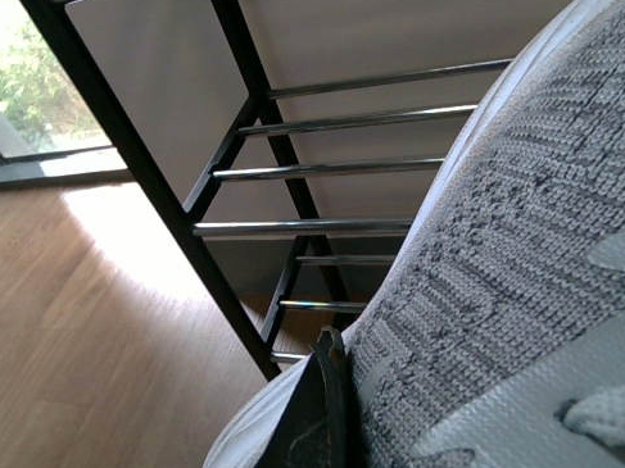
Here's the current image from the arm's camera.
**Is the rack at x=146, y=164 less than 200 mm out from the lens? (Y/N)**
N

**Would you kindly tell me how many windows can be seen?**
One window

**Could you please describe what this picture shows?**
A grey knitted shoe with a white sole is seen close up in front of a black-framed rack with shiny metal bars, on a wood-look floor lit by daylight from a window.

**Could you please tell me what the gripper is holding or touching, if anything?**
The dark gripper tip appears to be holding a grey knitted shoe with a white sole.

